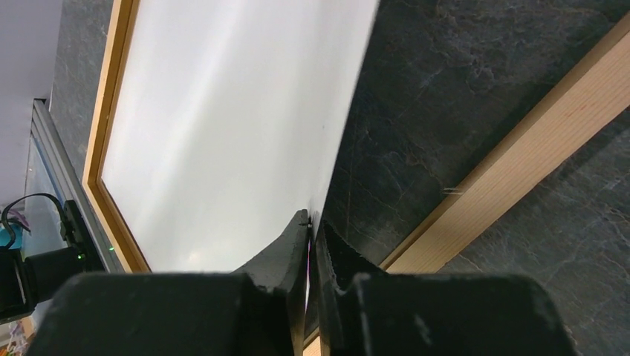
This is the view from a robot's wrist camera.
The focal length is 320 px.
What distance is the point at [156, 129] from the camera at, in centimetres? 29.2
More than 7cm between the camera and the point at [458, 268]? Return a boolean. true
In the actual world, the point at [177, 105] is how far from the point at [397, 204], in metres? 0.202
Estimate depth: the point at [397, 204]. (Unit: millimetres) 161
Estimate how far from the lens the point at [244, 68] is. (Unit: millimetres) 214
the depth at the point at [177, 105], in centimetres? 26.6
